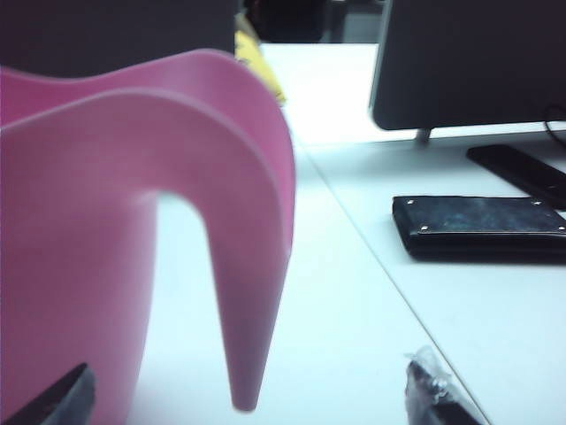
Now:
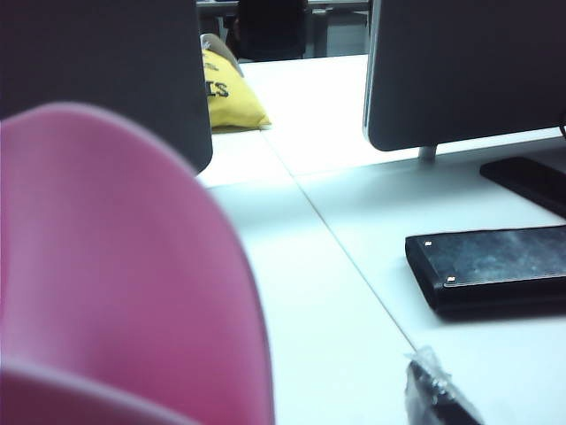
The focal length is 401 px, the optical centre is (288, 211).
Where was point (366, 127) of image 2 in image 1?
[371, 107]
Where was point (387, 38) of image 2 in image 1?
[394, 30]
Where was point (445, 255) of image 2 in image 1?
[422, 211]
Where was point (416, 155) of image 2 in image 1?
[412, 136]
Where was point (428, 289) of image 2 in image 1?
[405, 236]
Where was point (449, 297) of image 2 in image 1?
[421, 242]
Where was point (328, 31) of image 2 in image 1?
[347, 18]
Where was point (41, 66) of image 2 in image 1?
[102, 33]
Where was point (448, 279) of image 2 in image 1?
[422, 228]
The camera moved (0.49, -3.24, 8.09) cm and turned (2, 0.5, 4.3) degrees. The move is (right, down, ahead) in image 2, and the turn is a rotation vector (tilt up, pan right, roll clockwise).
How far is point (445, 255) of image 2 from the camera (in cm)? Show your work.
Match in image 1: (422, 211)
Lens distortion: small
Corrected for the turn = (422, 211) rotated by (-2, -0.5, -4.3) degrees = (418, 215)
Shift in y = 215 - 255 = -40 px
Pixels from centre = 215 - 211 = 4 px
Depth = (focal length * move down - pixels from centre * move ahead) / shift = (401 * (-3.24) - 4 * 8.09) / (-40) = (-1299.24 - 32.36) / (-40) = -1331.6 / (-40) = 33.3 cm
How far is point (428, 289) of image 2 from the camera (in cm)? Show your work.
Match in image 1: (405, 236)
Lens distortion: small
Corrected for the turn = (405, 236) rotated by (-2, -0.5, -4.3) degrees = (404, 241)
Shift in y = 241 - 289 = -48 px
Pixels from centre = 241 - 211 = 30 px
Depth = (focal length * move down - pixels from centre * move ahead) / shift = (401 * (-3.24) - 30 * 8.09) / (-48) = (-1299.24 - 242.7) / (-48) = -1541.94 / (-48) = 32.1 cm
